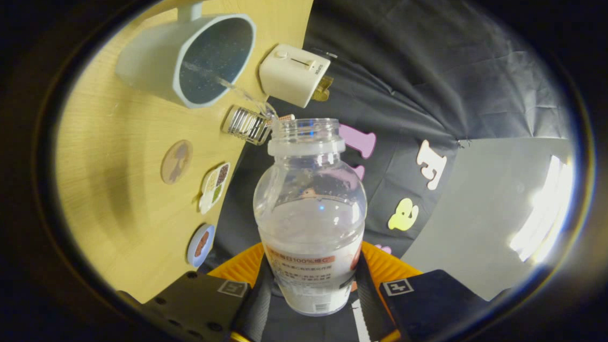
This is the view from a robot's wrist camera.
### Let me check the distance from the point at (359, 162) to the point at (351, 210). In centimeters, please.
Somewhere around 81.3 cm.

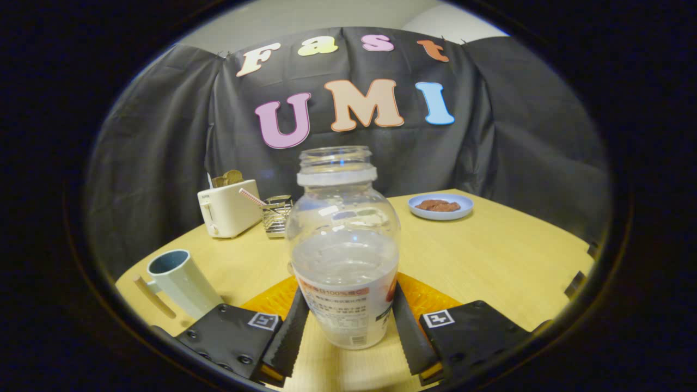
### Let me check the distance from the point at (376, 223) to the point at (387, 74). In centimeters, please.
Somewhere around 94.2 cm.

